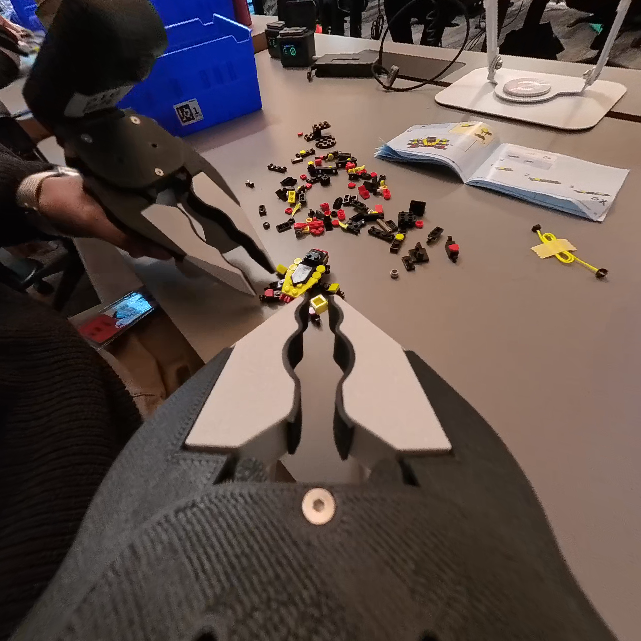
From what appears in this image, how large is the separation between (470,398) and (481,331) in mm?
58

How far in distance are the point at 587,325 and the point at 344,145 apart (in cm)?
36.8

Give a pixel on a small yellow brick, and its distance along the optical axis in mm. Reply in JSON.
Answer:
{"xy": [318, 303], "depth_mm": 221}

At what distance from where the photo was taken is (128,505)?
53 millimetres

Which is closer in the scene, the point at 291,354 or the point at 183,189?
the point at 291,354

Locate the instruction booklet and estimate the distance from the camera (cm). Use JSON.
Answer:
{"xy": [503, 170], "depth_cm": 31.2}

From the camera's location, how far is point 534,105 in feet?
1.285

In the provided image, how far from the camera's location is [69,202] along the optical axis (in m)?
0.217

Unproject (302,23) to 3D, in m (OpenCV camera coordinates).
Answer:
(-0.040, -0.654, 0.592)

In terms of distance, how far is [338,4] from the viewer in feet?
6.215

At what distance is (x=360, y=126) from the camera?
428mm

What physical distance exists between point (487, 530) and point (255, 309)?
0.750 ft

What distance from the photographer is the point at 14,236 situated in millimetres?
253

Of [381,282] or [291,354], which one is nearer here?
[291,354]

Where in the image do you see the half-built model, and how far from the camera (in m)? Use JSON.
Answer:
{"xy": [301, 275], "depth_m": 0.236}

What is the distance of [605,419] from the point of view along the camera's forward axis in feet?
0.560

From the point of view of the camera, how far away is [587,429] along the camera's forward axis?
0.169m

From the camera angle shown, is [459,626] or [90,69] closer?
[459,626]

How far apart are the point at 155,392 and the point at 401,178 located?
36.3 centimetres

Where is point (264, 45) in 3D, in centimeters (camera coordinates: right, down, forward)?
(-15.2, -75.4, 73.8)
